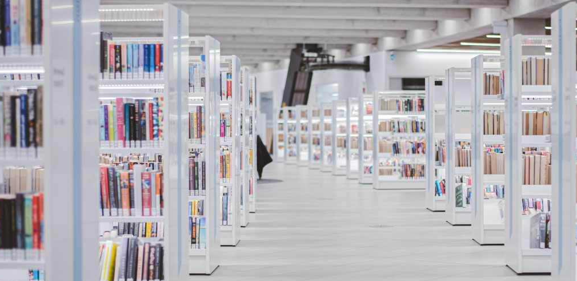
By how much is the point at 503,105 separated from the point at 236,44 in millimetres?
13078

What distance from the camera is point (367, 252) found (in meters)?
6.94

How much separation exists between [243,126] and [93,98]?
16.1 feet

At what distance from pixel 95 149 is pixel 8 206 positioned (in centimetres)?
52

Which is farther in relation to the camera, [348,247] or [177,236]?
[348,247]

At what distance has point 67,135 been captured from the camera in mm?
3114

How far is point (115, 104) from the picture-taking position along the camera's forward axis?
449cm

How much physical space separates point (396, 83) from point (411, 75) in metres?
0.51

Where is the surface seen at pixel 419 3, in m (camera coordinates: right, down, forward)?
(2.45, -2.55, 12.42)

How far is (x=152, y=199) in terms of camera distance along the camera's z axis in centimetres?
438

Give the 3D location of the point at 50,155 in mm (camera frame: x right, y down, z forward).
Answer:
(-1014, 66, 2942)

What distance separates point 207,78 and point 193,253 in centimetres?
154

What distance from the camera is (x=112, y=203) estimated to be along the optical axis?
438 cm

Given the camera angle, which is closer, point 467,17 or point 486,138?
point 486,138

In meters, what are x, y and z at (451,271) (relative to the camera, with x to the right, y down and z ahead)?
(1.45, 1.17, 5.89)

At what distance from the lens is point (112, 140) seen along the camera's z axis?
4468mm

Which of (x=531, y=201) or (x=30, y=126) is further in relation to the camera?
(x=531, y=201)

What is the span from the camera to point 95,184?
11.3 feet

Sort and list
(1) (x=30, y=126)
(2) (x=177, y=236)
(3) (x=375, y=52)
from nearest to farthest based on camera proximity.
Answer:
(1) (x=30, y=126) < (2) (x=177, y=236) < (3) (x=375, y=52)

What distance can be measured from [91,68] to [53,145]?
1.82 feet

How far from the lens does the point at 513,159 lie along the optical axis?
19.0ft

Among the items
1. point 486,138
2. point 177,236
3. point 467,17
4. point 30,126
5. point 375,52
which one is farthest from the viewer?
point 375,52

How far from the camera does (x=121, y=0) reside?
12.1m
